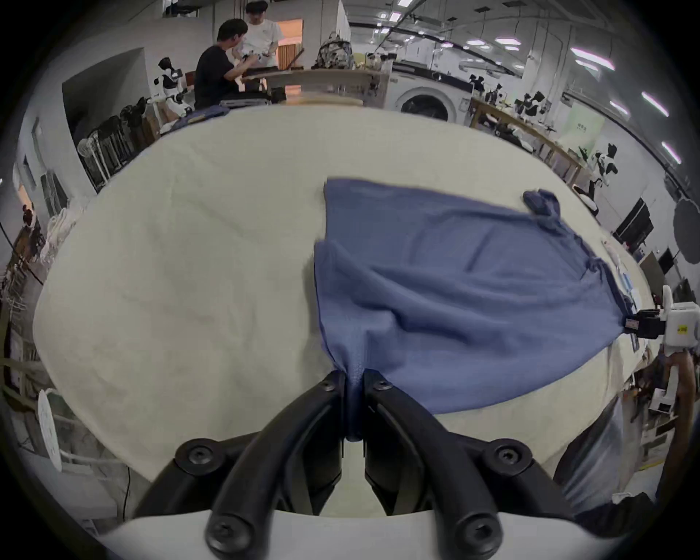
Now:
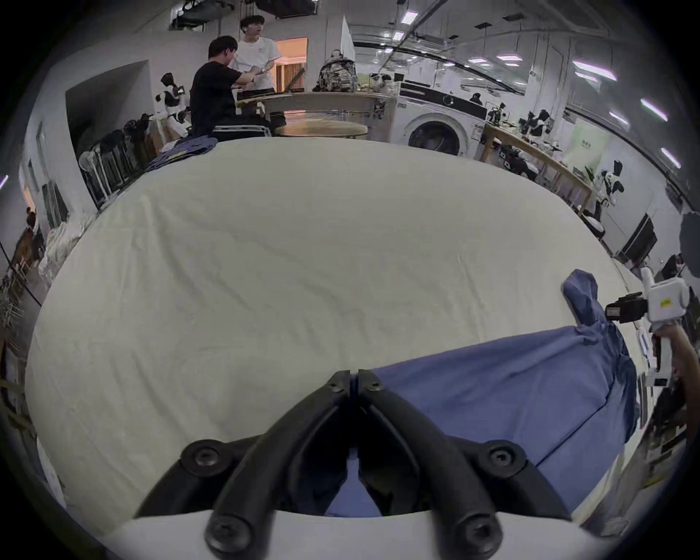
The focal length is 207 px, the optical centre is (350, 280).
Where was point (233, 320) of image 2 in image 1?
[272, 181]
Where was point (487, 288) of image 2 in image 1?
[451, 181]
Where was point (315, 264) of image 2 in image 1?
[327, 159]
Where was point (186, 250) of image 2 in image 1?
[229, 159]
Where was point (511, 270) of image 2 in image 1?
[473, 179]
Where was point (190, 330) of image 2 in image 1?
[238, 190]
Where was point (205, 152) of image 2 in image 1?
[222, 115]
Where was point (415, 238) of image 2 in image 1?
[396, 154]
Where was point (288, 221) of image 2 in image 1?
[305, 143]
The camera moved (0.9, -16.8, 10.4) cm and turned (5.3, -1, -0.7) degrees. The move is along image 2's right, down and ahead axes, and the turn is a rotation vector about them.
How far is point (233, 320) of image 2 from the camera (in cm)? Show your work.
In image 1: (272, 181)
Lens distortion: too large to triangulate
Estimated depth ≈ 19.2 cm
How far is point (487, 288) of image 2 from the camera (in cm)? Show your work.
In image 1: (451, 181)
Lens distortion: too large to triangulate
Estimated depth ≈ 25.3 cm
